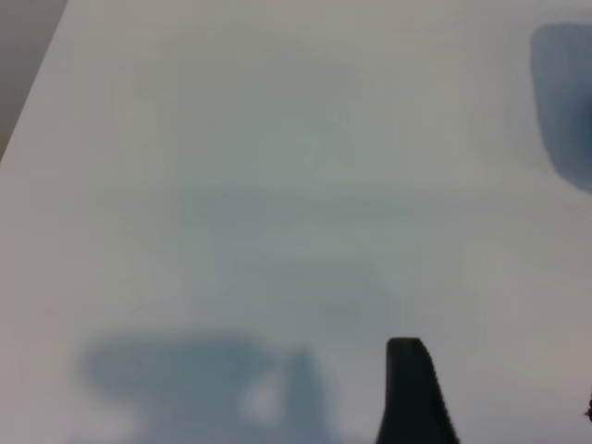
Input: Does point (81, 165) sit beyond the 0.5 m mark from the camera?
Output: No
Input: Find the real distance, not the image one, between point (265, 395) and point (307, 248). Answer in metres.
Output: 0.08
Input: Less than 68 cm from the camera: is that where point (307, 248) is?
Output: Yes
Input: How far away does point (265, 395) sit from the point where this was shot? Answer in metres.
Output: 0.24
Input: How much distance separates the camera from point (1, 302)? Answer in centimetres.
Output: 26
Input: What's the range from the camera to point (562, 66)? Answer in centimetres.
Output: 36
